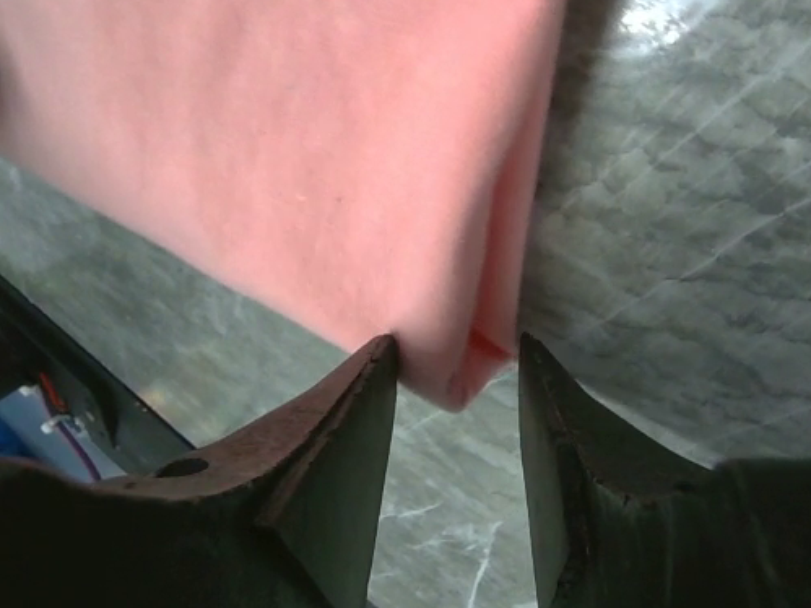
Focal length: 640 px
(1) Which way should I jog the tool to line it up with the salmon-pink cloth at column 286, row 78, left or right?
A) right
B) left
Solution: B
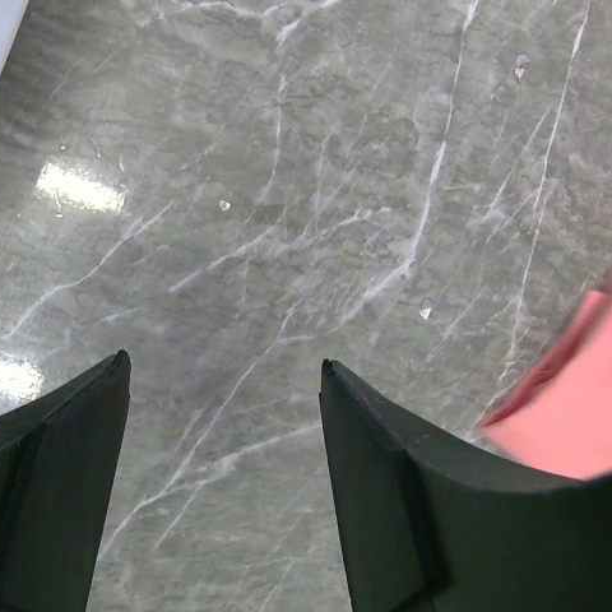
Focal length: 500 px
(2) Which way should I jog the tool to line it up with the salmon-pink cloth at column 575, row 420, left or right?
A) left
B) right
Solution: B
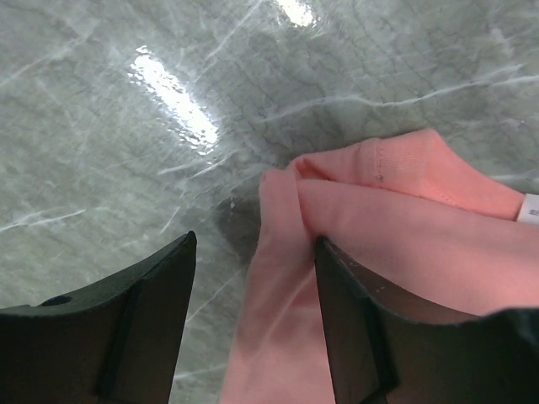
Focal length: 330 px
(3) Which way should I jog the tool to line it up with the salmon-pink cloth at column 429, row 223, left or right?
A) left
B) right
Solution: B
